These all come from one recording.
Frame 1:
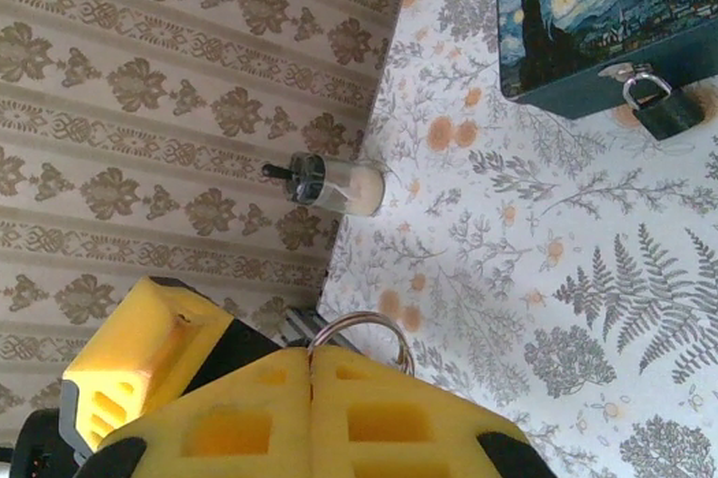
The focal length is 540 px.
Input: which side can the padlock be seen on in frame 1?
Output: right
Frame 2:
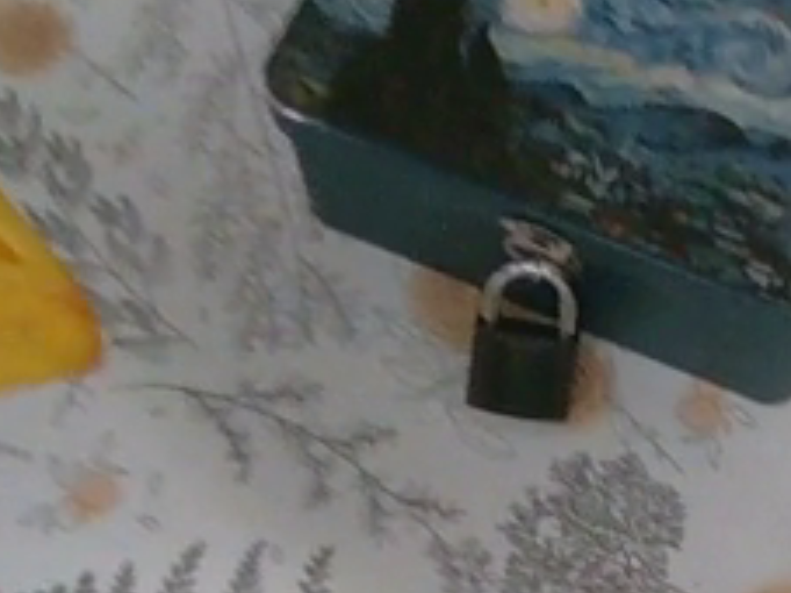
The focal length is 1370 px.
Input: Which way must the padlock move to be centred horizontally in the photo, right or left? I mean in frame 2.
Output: left
